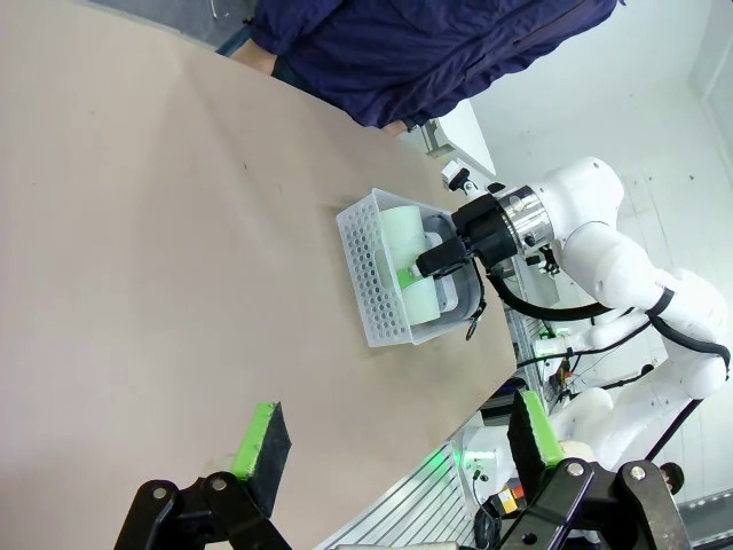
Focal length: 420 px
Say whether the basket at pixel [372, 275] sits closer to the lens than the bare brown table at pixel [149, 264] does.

No

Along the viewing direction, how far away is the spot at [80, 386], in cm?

24.8

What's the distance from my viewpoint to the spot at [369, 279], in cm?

55.3

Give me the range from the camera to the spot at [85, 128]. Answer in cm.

29.4

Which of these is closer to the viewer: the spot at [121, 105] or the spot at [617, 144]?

spot at [121, 105]

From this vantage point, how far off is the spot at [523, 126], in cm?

315.6

